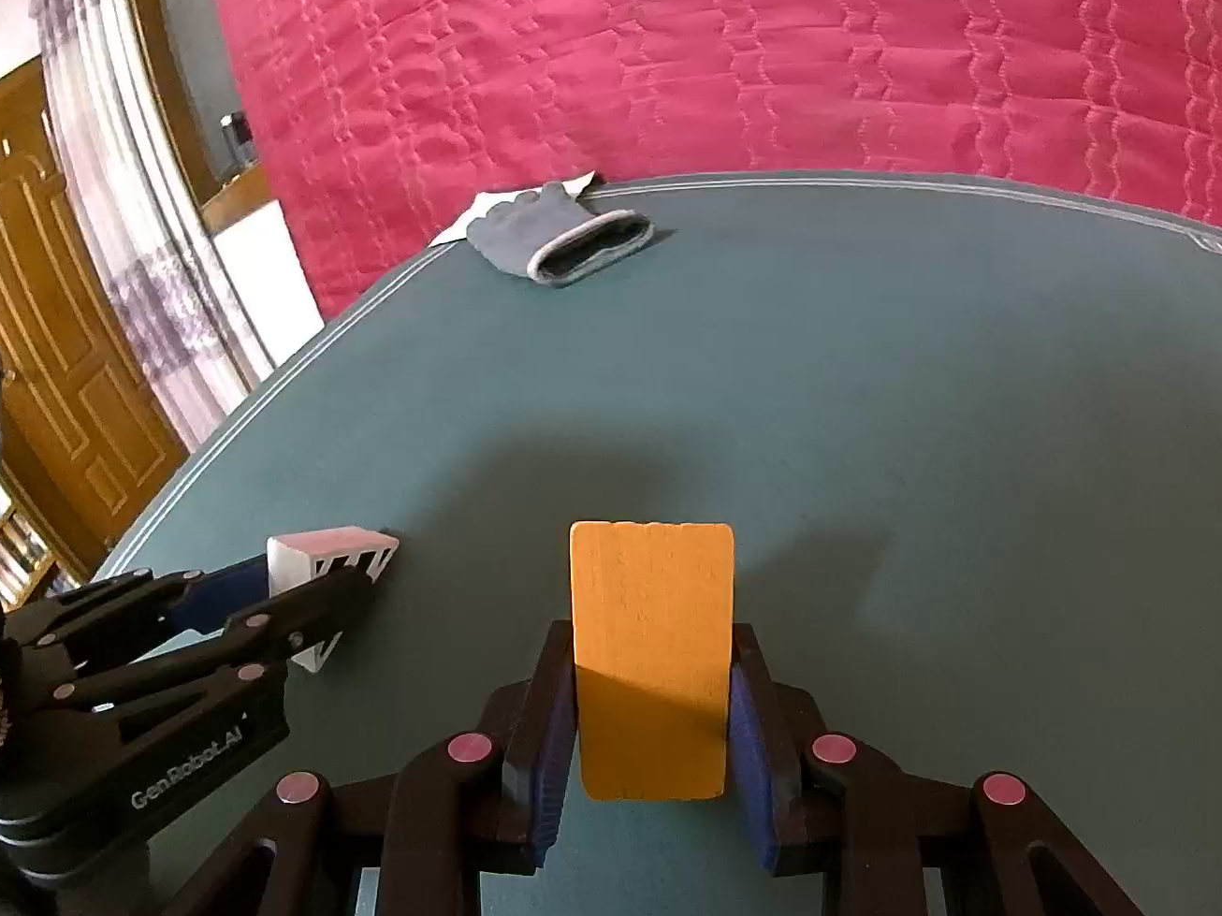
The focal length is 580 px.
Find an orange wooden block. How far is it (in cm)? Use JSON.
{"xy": [653, 590], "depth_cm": 10.2}
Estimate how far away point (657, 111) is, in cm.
43.3
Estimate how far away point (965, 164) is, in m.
0.359
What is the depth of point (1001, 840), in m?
0.054
